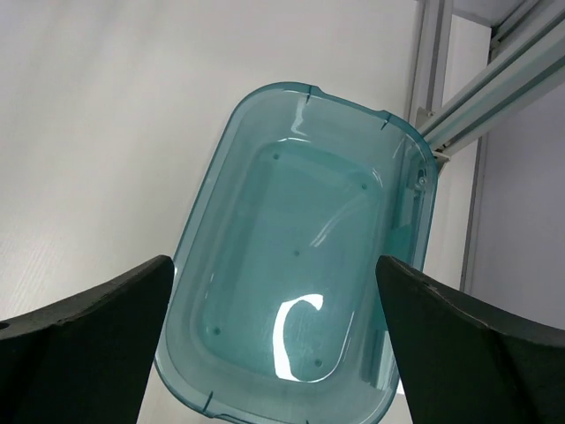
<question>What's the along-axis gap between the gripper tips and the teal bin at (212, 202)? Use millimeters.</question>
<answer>Close to 176 mm.</answer>
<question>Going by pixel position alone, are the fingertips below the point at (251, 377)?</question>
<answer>No.</answer>
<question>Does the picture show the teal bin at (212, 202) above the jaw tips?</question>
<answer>Yes.</answer>
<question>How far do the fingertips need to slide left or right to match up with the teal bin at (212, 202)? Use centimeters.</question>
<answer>Around 7.3 cm to the left.</answer>
